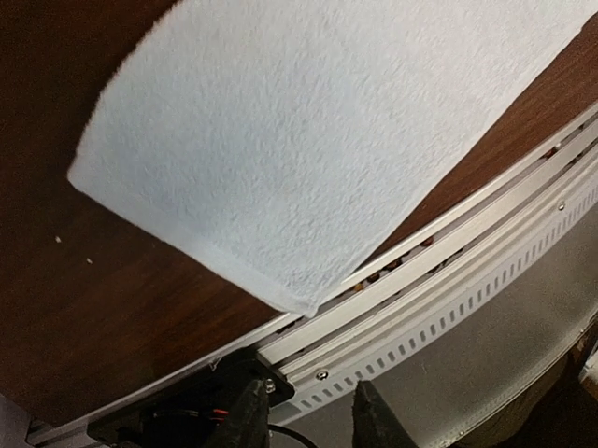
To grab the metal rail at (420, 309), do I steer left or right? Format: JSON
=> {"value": "right"}
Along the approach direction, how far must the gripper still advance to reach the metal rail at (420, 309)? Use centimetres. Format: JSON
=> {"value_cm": 13.2}
